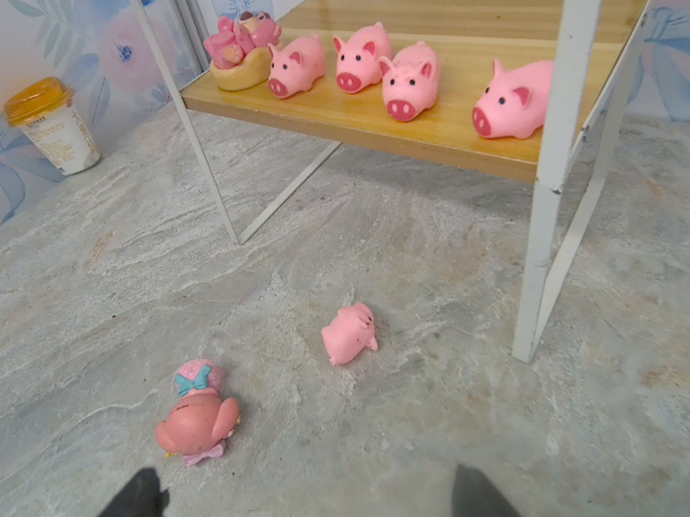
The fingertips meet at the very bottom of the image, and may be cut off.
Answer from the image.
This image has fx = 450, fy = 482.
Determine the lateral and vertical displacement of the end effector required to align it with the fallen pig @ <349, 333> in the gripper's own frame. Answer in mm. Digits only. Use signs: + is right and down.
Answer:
+24, +118
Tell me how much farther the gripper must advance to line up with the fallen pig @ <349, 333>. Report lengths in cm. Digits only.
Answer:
20.4
